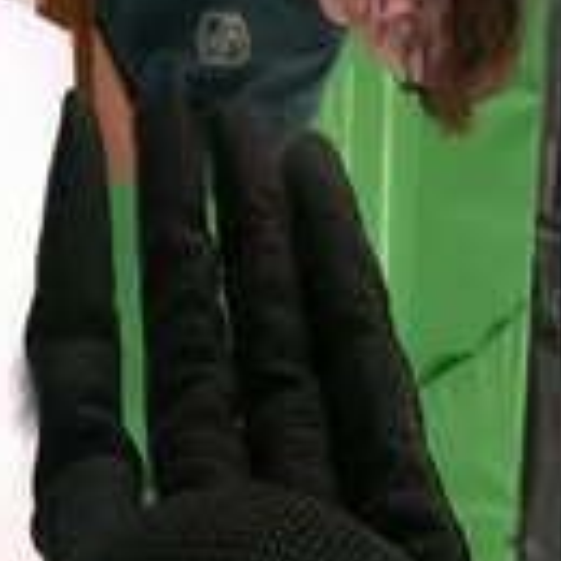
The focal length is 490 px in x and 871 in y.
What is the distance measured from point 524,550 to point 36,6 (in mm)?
3158

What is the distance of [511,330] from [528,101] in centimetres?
38.9

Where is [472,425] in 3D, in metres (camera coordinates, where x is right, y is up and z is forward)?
(0.588, -0.249, 1.538)

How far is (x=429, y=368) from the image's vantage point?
1.544 meters

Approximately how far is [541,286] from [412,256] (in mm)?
1609

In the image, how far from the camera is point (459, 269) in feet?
4.979

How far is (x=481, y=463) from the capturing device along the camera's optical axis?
1543mm

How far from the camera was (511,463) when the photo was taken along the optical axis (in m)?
1.542

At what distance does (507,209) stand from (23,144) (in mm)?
1429

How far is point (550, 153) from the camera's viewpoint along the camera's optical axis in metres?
2.747

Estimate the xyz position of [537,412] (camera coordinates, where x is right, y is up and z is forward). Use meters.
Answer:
(1.404, -0.404, 2.756)

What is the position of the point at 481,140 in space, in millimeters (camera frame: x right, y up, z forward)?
(594, 236, 1472)

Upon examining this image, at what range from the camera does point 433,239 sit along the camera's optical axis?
1.509 metres

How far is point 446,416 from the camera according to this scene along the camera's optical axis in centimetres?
154.0

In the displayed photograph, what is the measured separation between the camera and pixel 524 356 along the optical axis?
153.1 cm

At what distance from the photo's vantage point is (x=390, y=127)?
1474mm

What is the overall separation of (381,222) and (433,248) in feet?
0.541
